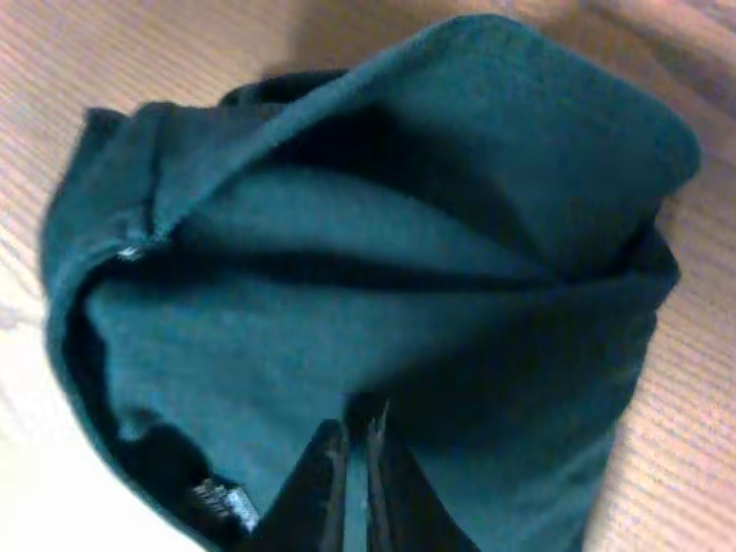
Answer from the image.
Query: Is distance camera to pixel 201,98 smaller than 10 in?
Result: yes
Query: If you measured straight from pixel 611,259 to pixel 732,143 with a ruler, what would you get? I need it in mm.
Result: 48 mm
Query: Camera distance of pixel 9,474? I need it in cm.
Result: 25.3 cm
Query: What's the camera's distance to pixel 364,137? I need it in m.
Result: 0.136 m
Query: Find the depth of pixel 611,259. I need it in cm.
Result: 14.4 cm
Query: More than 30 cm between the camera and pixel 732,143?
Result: no
